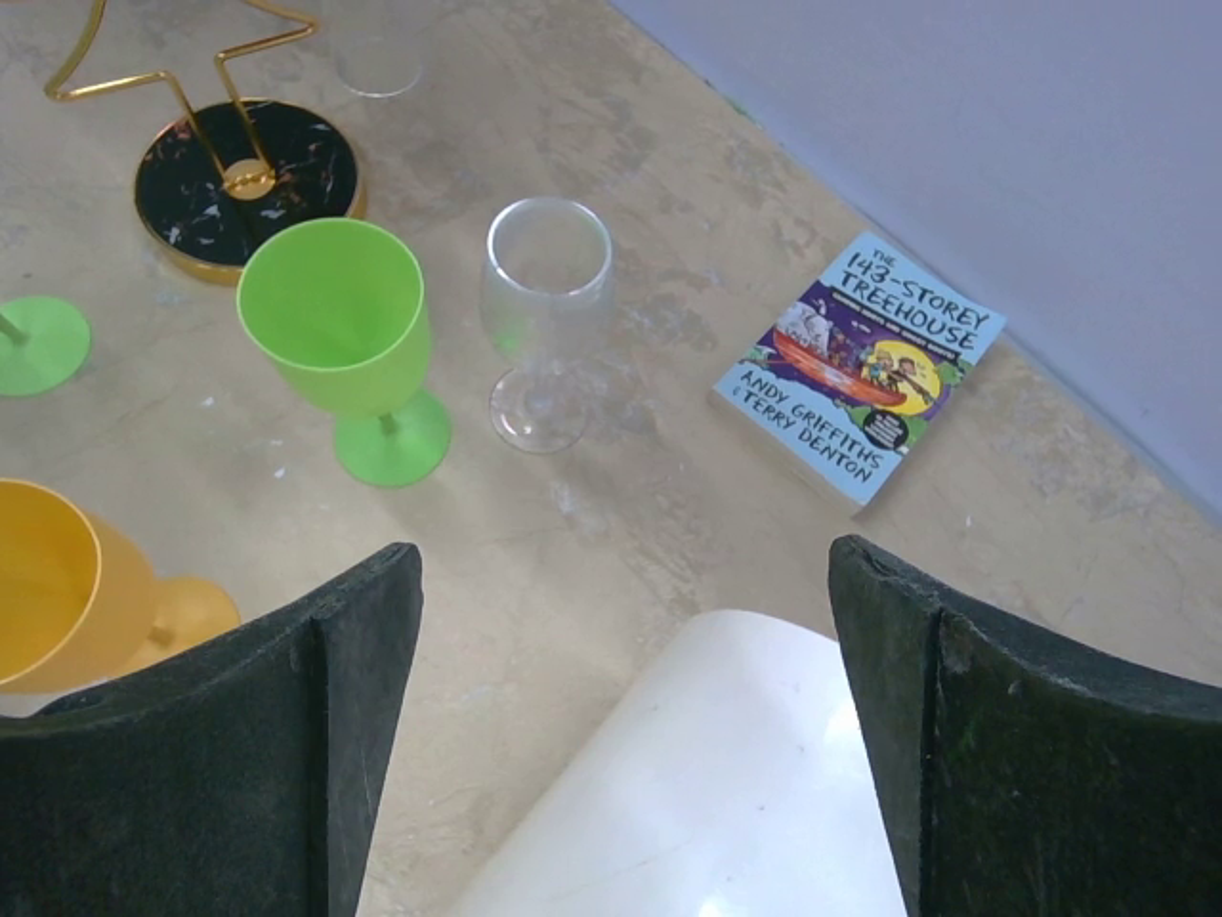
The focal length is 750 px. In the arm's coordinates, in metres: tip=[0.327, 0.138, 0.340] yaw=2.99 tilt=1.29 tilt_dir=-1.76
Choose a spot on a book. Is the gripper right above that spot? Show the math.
Book: at (863, 362)
Spot straight below the gripper: (552, 701)
Offset right in the picture ≈ 0.215 m
Offset up in the picture ≈ 0.233 m
Picture right, in the arm's axes = (cos(yaw), sin(yaw)) = (cos(2.99), sin(2.99)) = (-0.989, 0.151)
Picture up, in the arm's axes = (-sin(yaw), cos(yaw)) = (-0.151, -0.989)
Move = offset right × picture right + offset up × picture up = 0.215 × (-0.989, 0.151) + 0.233 × (-0.151, -0.989) = (-0.248, -0.198) m
Target = tip + move = (0.327, 0.138) + (-0.248, -0.198) = (0.079, -0.060) m
Distance to move = √((-0.248)² + (-0.198)²) = 0.317 m
Lined up (within 0.02 m)? 0.317 ≥ 0.02, so no
